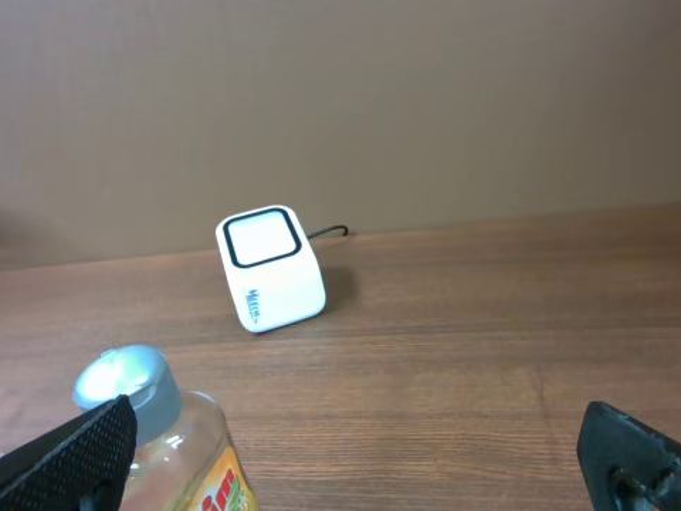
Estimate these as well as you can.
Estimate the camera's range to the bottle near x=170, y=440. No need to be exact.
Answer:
17 centimeters.
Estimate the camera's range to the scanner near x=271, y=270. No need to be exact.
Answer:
45 centimeters.
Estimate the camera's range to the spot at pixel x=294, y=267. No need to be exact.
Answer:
46 centimeters.
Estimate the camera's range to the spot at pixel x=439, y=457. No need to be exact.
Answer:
30 centimeters.
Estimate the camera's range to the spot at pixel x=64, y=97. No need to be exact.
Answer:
60 centimeters.
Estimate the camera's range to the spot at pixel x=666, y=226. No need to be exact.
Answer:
51 centimeters.
